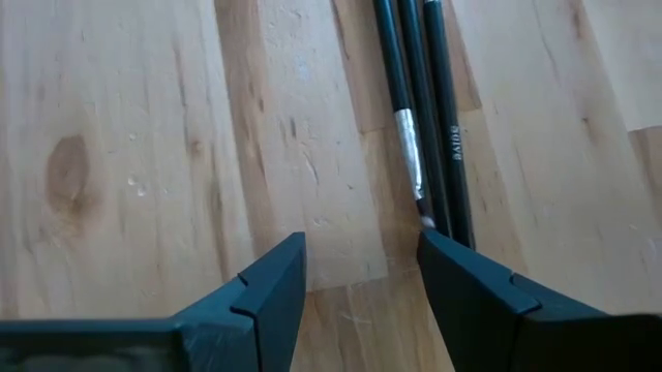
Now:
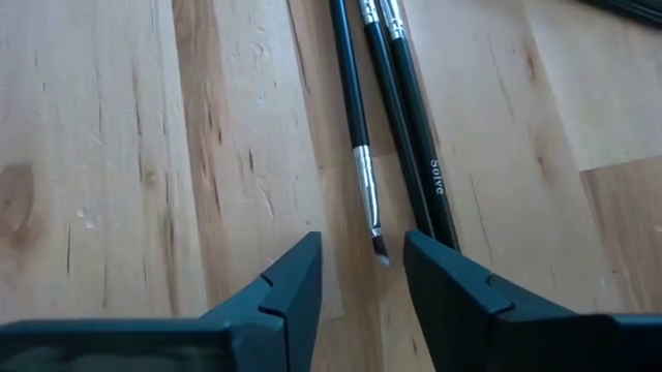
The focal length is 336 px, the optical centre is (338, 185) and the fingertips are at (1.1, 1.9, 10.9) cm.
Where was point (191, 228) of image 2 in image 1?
[237, 195]
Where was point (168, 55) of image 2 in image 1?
[207, 28]
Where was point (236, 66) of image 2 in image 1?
[275, 34]
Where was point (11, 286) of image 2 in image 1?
[73, 251]
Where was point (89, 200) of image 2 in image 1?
[139, 170]
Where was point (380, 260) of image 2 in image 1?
[424, 222]
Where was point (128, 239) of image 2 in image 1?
[177, 206]
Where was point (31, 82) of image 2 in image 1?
[76, 55]
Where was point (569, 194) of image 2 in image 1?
[617, 155]
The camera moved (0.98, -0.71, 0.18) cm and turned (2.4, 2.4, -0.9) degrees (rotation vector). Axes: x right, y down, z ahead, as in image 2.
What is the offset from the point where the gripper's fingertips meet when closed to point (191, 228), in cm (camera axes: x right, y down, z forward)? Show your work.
Match in image 1: (237, 195)
Lens distortion: small
Without the rotation = (237, 195) rotated by (-2.4, -2.4, 0.9) degrees = (221, 208)
Disparity in x = 221 - 191 = 30 px
Pixels from centre = 221 - 338 = -117 px
Depth = (focal length × move right - pixels from centre × move ahead) / disparity = (336 × 0.98 - (-117) × 0.18) / 30 = (329.28 - (-21.06)) / 30 = 350.34 / 30 = 11.7 cm
Right of the camera = (x - centre x) × depth / focal length = (191 - 338) × 11.7 / 336 = -5.1 cm
Down from the camera = (y - centre y) × depth / focal length = (228 - 185) × 11.7 / 336 = 1.5 cm
From the fingertips = (right, down, depth) - fingertips = (-5.1, 1.5, 11.7) - (1.1, 1.9, 10.9) = (-6.2, -0.4, 0.8) cm
Would the fingertips close on that exact spot? no
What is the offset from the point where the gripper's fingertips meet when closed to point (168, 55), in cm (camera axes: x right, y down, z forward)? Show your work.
Match in image 1: (207, 28)
Lens distortion: small
Without the rotation = (207, 28) rotated by (-2.4, -2.4, 0.9) degrees = (196, 40)
Disparity in x = 196 - 168 = 28 px
Pixels from centre = 196 - 338 = -142 px
Depth = (focal length × move right - pixels from centre × move ahead) / disparity = (336 × 0.98 - (-142) × 0.18) / 28 = (329.28 - (-25.56)) / 28 = 354.84 / 28 = 12.7 cm
Right of the camera = (x - centre x) × depth / focal length = (168 - 338) × 12.7 / 336 = -6.4 cm
Down from the camera = (y - centre y) × depth / focal length = (55 - 185) × 12.7 / 336 = -4.9 cm
From the fingertips = (right, down, depth) - fingertips = (-6.4, -4.9, 12.7) - (1.1, 1.9, 10.9) = (-7.5, -6.8, 1.8) cm
Would the fingertips close on that exact spot? no
